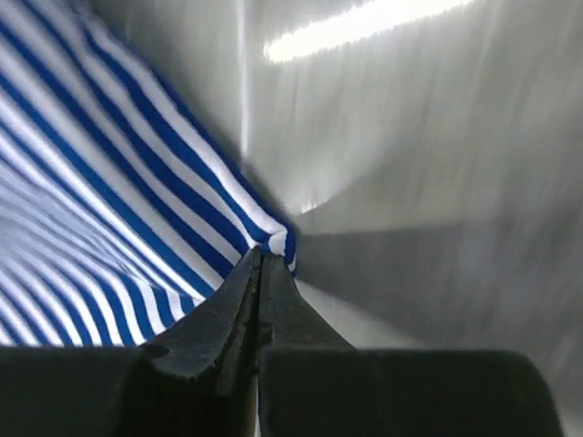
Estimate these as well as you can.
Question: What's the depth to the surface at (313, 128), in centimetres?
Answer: The surface at (313, 128) sits about 12.7 centimetres away.

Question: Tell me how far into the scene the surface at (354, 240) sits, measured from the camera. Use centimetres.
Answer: That's 13.4 centimetres.

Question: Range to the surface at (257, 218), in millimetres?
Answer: Close to 150 millimetres.

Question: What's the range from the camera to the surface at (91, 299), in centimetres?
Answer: Its depth is about 21.8 centimetres.

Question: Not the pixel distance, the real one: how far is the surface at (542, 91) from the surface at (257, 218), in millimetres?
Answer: 85 millimetres or so.

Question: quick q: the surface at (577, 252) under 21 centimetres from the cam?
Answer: Yes.

